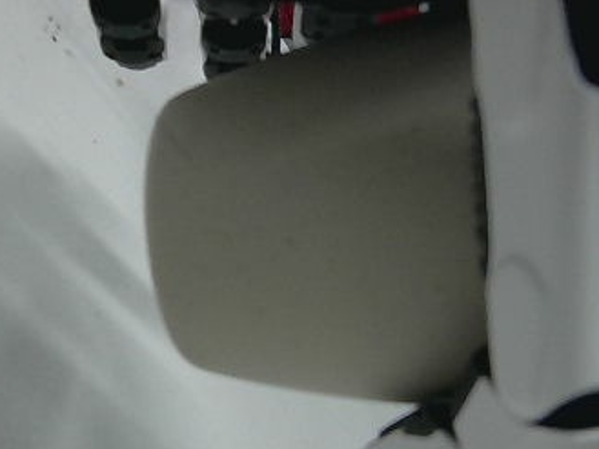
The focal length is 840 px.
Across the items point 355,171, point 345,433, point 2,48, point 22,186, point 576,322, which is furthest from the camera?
point 345,433

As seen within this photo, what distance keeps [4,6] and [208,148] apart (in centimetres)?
24.0

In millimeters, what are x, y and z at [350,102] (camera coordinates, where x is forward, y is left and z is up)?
(111, -7, 16)

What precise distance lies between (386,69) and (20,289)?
168 millimetres

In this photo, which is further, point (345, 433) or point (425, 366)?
point (345, 433)

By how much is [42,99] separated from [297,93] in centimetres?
22.3

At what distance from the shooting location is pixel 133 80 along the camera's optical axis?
401 mm

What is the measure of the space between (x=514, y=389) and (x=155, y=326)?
0.231 meters

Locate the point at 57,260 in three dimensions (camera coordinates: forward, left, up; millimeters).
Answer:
(269, 79, -12)

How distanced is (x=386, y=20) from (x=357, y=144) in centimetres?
2.4

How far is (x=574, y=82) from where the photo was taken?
3.00 inches

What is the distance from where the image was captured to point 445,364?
0.113 m

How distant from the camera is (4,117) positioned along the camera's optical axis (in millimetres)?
283

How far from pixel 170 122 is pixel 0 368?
4.91 inches

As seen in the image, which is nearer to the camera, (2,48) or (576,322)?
(576,322)

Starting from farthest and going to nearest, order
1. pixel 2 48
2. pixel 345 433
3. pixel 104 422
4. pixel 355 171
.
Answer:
pixel 345 433, pixel 2 48, pixel 104 422, pixel 355 171

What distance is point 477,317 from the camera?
0.353ft

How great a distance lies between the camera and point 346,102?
111mm

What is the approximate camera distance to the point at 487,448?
98 mm

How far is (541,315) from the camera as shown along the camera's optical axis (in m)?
0.083

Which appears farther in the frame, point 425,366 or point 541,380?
point 425,366

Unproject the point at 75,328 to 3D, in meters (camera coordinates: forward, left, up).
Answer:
(0.260, 0.070, -0.033)

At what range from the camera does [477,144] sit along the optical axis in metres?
0.100
